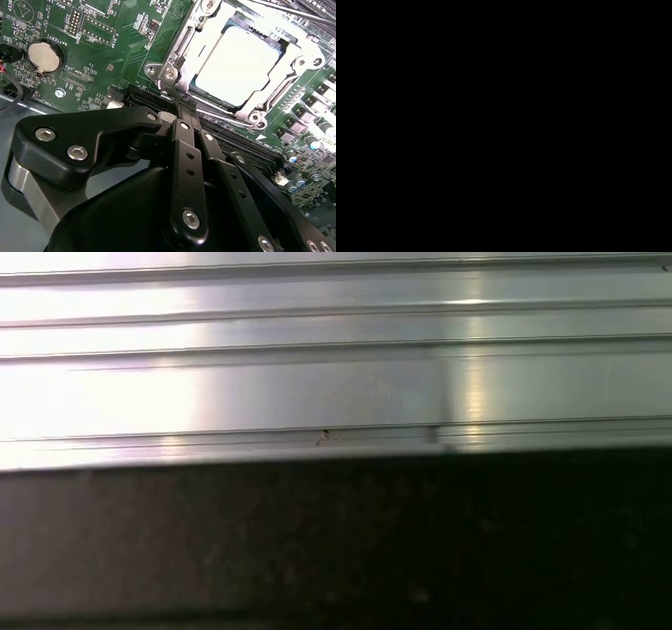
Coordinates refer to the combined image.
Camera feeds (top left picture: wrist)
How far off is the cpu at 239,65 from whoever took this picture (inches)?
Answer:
~5.5 inches
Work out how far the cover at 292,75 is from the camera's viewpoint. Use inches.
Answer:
~5.7 inches
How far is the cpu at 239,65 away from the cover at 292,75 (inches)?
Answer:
~1.5 inches
